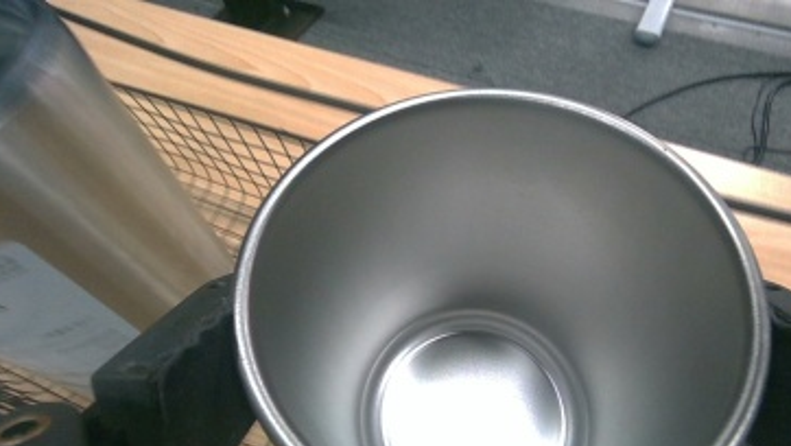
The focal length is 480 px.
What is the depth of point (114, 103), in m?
0.14
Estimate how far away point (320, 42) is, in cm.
140.0
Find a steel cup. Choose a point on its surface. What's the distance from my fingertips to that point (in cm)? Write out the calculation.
Where the fingertips would meet: pixel (480, 289), depth ≈ 11.2 cm
Steel cup: pixel (501, 318), depth ≈ 12.6 cm
Forward = object depth − fingertip depth = 12.6 − 11.2 = 1.4 cm
Right of the fingertips ≈ 0.7 cm
Down from the fingertips ≈ 0.8 cm
Distance = √(forward² + right² + down²) = √(1.4² + 0.7² + 0.8²) = 1.8 cm
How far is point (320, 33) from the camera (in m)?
1.42
